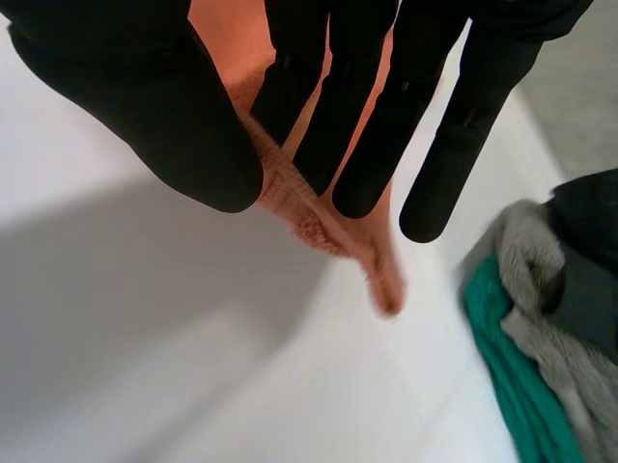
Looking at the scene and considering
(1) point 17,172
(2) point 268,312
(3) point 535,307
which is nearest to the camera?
(1) point 17,172

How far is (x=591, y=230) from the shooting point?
279mm

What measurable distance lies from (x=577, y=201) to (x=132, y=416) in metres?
0.330

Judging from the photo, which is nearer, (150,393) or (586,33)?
(150,393)

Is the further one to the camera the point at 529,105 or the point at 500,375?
the point at 529,105

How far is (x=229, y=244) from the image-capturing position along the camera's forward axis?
0.225 m

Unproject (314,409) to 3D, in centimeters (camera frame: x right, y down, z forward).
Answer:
(0.5, 11.0, 23.1)

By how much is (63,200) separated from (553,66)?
0.669 meters

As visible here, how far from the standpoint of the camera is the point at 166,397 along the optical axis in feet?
0.621

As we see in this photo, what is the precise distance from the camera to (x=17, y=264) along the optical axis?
0.169 m

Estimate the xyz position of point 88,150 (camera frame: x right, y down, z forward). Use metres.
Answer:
(-0.111, -0.040, 0.193)

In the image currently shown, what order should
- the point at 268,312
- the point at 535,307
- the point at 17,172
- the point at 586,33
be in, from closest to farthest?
the point at 17,172 → the point at 268,312 → the point at 535,307 → the point at 586,33

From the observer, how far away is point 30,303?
0.169 m

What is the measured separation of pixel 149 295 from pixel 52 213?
0.196 ft

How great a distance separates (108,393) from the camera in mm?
177

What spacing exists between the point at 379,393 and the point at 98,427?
16.9 cm

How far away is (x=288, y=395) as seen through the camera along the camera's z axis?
0.224m

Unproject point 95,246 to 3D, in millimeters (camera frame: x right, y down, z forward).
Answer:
(-104, 9, 186)

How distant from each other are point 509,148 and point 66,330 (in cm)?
54.4

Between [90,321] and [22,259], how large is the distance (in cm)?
4.1

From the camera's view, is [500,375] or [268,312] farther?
[500,375]

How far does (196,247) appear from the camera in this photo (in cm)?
21.4

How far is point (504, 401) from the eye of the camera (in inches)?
12.40
